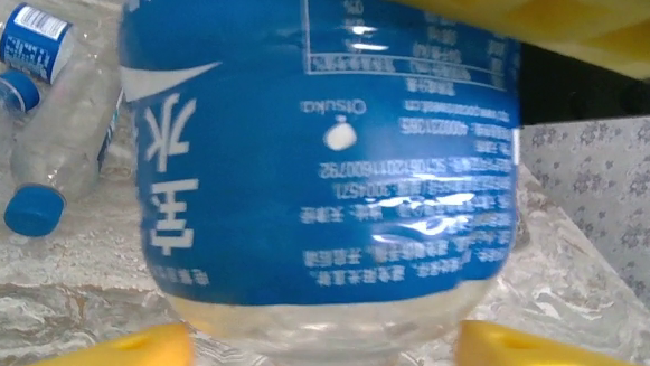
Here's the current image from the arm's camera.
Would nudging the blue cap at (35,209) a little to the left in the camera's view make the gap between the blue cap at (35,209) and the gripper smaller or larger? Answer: larger
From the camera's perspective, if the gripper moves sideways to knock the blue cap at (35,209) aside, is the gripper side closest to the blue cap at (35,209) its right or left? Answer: left
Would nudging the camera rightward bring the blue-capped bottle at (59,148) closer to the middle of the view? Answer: no
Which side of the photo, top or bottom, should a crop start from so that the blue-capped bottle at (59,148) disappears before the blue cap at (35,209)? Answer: top
